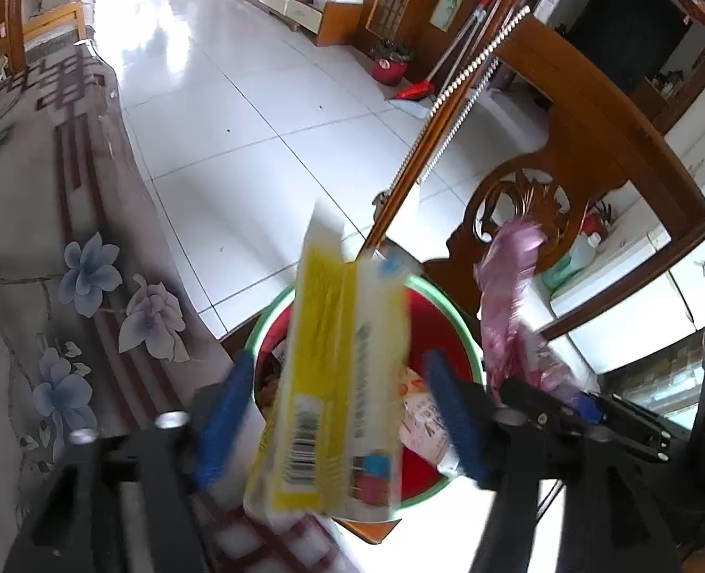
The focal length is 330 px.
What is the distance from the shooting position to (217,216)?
3.503 ft

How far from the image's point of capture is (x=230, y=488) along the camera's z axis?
0.152 meters

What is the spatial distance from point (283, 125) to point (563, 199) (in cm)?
132.4

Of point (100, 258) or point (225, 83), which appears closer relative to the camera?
point (100, 258)

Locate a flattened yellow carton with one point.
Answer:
[335,384]

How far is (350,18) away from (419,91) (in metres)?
0.881

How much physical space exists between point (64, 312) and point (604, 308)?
606 mm

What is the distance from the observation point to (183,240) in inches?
39.02

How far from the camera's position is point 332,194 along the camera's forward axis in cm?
125.8

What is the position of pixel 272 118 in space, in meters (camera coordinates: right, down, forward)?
(-0.374, -0.787, 1.367)

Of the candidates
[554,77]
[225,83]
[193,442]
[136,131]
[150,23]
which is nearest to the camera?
[193,442]

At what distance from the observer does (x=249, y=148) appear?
124.7 cm

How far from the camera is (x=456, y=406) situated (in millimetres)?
92

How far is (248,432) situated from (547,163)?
44.2 centimetres

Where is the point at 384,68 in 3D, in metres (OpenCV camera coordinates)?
(0.205, -1.320, 1.674)

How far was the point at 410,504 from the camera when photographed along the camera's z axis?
22.9cm

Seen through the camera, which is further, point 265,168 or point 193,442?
point 265,168

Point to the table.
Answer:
(26, 283)

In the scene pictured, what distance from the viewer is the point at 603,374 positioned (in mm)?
1361
